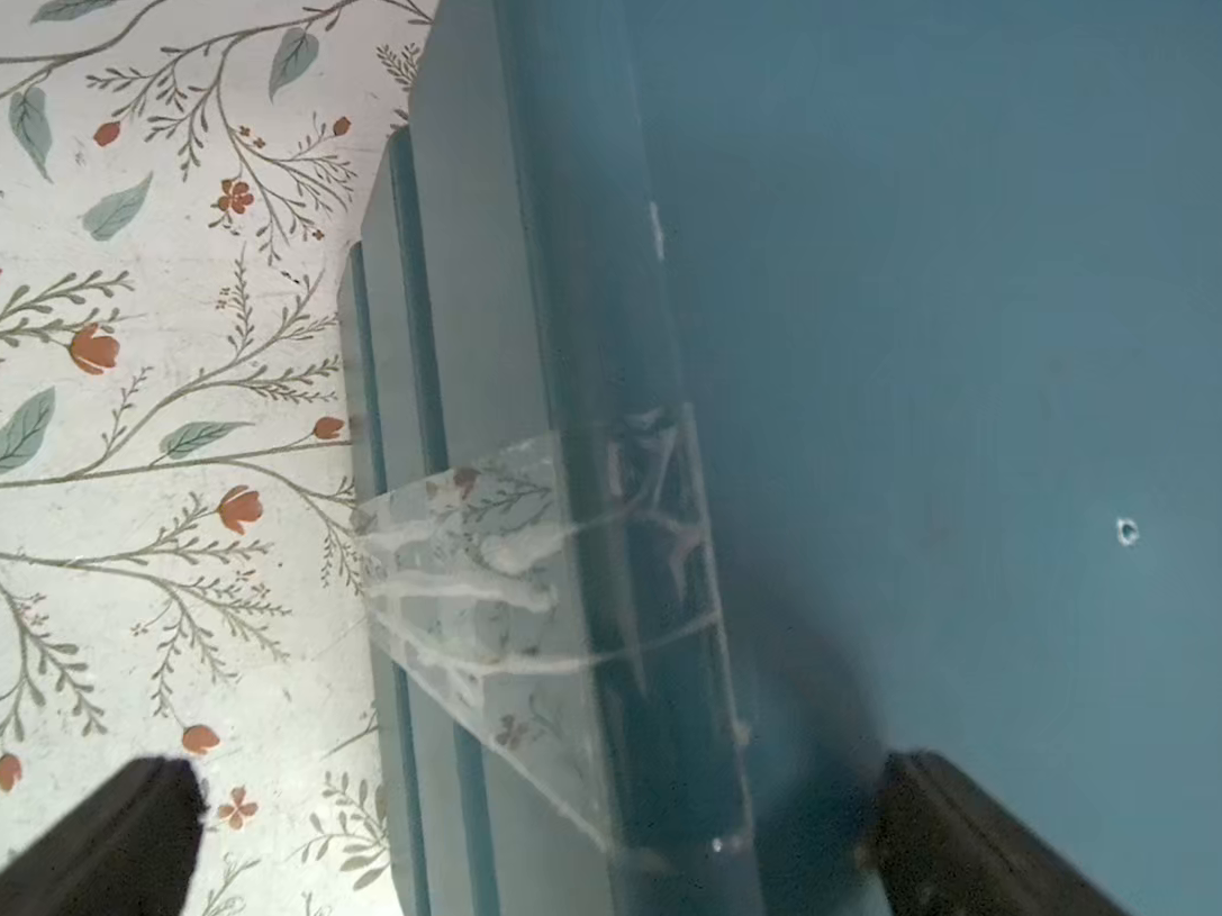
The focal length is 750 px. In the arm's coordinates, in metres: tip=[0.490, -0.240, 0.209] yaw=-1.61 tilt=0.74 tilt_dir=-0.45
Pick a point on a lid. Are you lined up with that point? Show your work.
Lid: at (985, 344)
Spot straight below the gripper: (554, 796)
Error right in the image ≈ 0.066 m
Error up in the image ≈ 0.057 m
Image right, in the arm's axes = (cos(yaw), sin(yaw)) = (cos(-1.61), sin(-1.61)) = (-0.039, -0.999)
Image up, in the arm's axes = (-sin(yaw), cos(yaw)) = (0.999, -0.039)
Move = error right * image right + error up * image up = 0.066 * (-0.039, -0.999) + 0.057 * (0.999, -0.039) = (0.054, -0.068) m
Goal = tip + move = (0.490, -0.240) + (0.054, -0.068) = (0.544, -0.308) m
Length of the move = sqrt(0.054^2 + (-0.068)^2) = 0.087 m
Lined up (within 0.02 m)? 0.087 >= 0.02, so no
